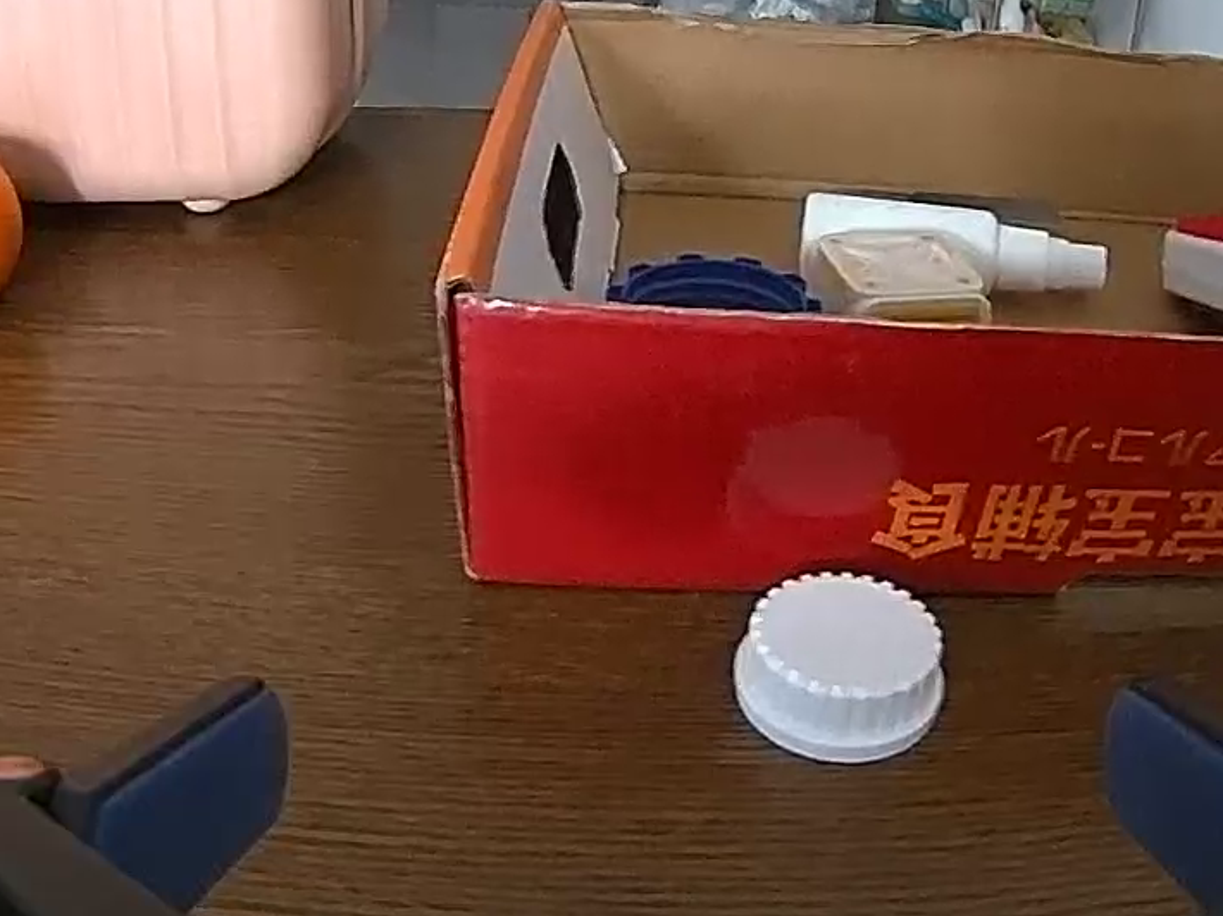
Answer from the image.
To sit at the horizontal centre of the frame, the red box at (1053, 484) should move left.
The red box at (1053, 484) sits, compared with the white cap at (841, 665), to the right in the photo.
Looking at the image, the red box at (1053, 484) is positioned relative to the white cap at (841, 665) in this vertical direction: up.
